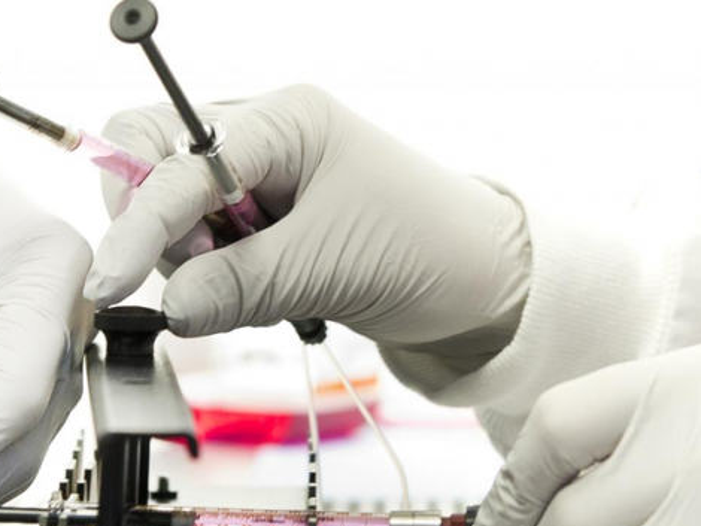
> What distance is the surface at (325, 268) from the camera at? Give it in cm. Leave out the unit.
55.4
> What distance is the white latex glove at (322, 230) from the camera at? Give it in cm. Leave out the unit.
55.7
> What distance is the syringe at (242, 520) from the camera at? Give it in cm. Leave out the unit.
44.0
> What distance is the surface at (285, 151) from the camera at? Give it in cm. Leave out the unit.
56.5
